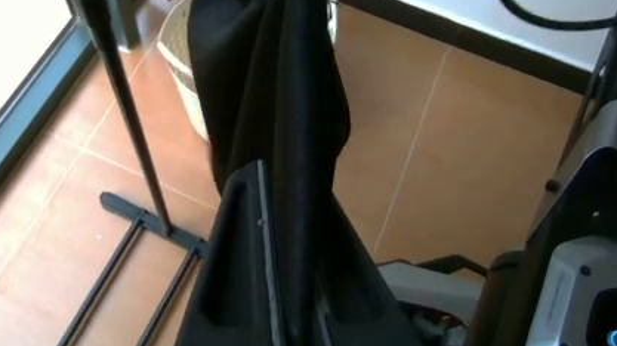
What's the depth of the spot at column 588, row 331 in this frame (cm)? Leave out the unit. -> 36.1
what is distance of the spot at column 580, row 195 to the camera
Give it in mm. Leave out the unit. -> 427
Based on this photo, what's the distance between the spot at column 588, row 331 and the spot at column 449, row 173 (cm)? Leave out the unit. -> 110.4
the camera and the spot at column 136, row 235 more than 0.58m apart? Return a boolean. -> true
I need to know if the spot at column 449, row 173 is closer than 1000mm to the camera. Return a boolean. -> false
